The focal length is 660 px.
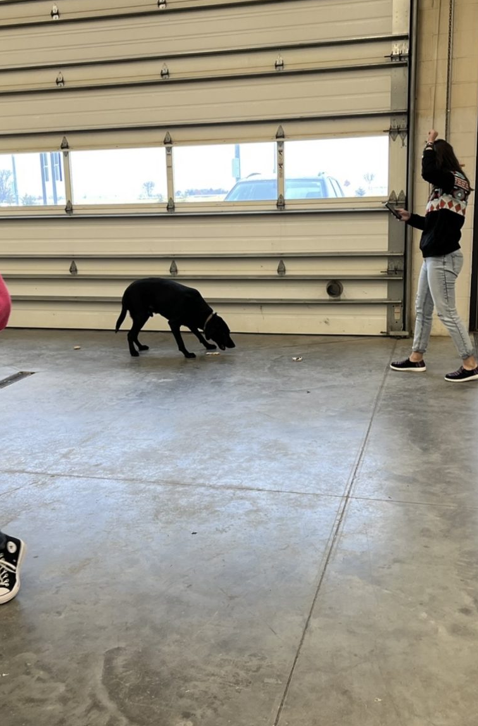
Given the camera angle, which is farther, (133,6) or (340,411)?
(133,6)

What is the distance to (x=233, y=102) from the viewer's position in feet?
23.6

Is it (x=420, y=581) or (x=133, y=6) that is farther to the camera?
(x=133, y=6)

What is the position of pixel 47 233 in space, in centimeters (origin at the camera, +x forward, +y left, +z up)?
(818, 239, 161)

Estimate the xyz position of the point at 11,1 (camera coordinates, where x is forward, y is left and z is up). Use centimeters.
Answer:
(766, 268, 425)

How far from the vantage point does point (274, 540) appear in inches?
110

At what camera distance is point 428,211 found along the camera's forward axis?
5.00m

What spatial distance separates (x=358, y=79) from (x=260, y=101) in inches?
41.9

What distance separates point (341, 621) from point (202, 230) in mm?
5913

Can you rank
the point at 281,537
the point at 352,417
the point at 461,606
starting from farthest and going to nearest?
the point at 352,417 > the point at 281,537 > the point at 461,606

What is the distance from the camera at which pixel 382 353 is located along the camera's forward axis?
6.42 meters

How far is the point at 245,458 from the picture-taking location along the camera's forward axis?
376 centimetres

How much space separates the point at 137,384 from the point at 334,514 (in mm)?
2839

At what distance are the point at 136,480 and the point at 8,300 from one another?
150 centimetres

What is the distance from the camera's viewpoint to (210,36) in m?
7.12

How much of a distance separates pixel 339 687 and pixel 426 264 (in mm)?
3762

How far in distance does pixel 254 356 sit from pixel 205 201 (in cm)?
214

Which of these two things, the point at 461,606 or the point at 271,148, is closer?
the point at 461,606

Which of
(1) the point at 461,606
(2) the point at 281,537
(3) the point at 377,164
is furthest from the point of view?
(3) the point at 377,164

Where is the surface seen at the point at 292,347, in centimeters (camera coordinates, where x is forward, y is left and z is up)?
(685, -56, 17)

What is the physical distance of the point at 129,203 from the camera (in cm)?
783

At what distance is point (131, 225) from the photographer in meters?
7.82

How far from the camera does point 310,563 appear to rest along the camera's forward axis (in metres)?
2.61
